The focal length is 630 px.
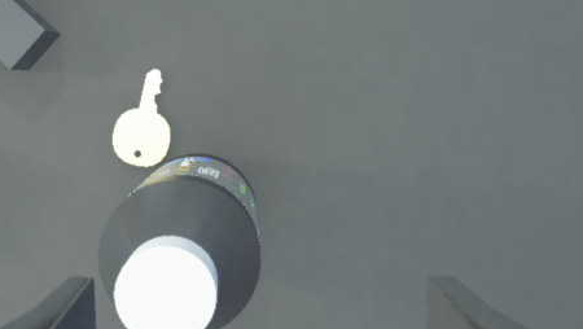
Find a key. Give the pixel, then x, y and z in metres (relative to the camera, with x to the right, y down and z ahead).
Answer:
(143, 128), at (-0.072, -0.017, 0.299)

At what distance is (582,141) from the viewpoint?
12.53 inches

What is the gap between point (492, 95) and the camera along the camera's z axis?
0.312 m

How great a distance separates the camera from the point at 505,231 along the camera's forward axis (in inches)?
12.64

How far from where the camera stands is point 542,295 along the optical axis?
32.7cm

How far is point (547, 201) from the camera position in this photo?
1.052 ft

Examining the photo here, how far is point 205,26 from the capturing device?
298 millimetres

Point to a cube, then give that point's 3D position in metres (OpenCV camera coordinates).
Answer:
[14,33], at (-0.124, -0.059, 0.269)

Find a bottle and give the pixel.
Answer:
(183,250)

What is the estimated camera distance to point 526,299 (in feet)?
1.070

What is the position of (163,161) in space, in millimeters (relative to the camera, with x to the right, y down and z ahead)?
(-63, -2, 305)

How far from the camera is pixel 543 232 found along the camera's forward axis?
323 millimetres
